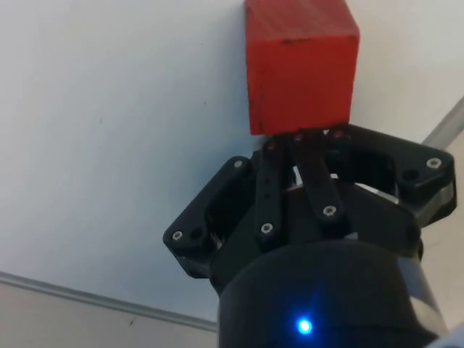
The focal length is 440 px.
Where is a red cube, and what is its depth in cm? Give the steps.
Pixel: (299, 64)
Opposite edges: (246, 67), (355, 67)
Span in the image = 355 − 246 = 109 px
Real span ≈ 4.4 cm
Distance from the camera = focal length × real span / span in the image = 440 × 4.4 / 109 = 17.8 cm
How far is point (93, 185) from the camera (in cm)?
32.7
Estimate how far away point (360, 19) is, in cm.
24.6
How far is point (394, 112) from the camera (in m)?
0.287
